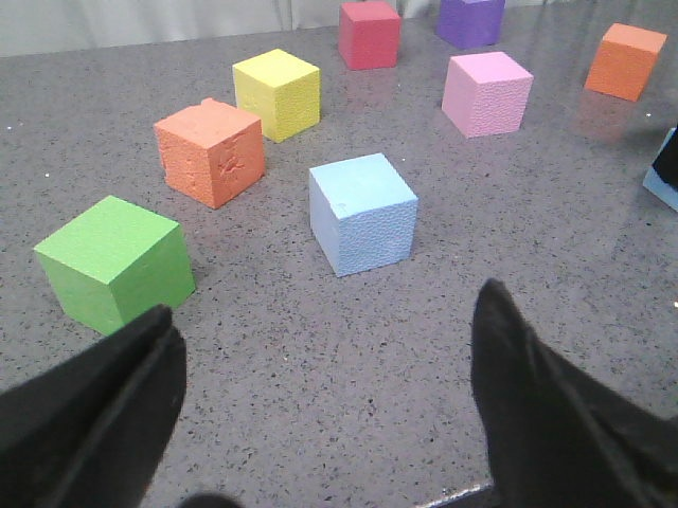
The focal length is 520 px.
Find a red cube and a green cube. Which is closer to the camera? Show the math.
Red cube: pixel (368, 23), depth ~ 60.6 cm
Green cube: pixel (117, 261), depth ~ 30.1 cm
Compare the depths: 30.1 < 60.6
Closer to the camera: green cube
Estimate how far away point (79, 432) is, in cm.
7.4
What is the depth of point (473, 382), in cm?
11.4
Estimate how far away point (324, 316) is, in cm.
35.3
